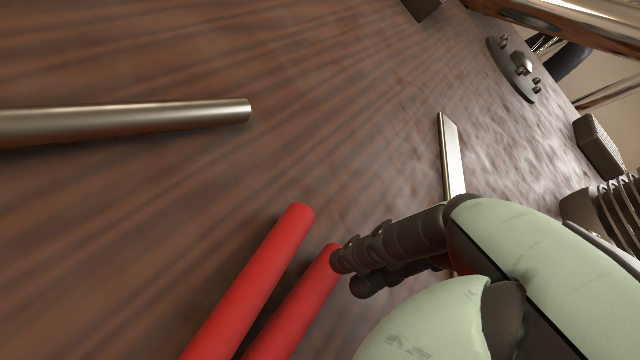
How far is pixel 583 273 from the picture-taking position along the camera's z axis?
0.218 feet

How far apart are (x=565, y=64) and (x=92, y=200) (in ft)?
6.319

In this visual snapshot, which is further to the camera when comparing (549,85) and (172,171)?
(549,85)

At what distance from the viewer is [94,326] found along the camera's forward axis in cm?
15.7

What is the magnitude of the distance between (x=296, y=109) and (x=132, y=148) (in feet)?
0.447

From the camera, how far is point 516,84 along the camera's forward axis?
0.875m

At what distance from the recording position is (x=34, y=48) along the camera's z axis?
0.195 metres

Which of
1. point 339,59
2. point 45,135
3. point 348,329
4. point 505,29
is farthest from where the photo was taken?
point 505,29

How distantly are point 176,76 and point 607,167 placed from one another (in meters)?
1.125

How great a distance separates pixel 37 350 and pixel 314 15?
356mm

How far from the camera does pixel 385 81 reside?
450mm

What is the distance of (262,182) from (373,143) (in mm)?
143

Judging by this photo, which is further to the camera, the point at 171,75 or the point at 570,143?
the point at 570,143

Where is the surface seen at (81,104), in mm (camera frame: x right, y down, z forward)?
(-100, -32, 179)

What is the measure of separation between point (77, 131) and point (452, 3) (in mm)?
875

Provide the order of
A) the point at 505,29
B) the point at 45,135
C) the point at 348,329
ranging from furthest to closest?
the point at 505,29 > the point at 348,329 > the point at 45,135

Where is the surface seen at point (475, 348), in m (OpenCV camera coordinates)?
(0.025, 0.027, 0.069)

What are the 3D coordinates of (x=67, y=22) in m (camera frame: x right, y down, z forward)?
(-0.127, -0.079, 0.215)

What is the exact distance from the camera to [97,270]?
16.7 centimetres

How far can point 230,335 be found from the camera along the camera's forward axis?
17.2 centimetres

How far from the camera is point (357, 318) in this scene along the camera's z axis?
9.89 inches

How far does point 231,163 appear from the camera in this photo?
0.243 m

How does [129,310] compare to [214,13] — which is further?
[214,13]
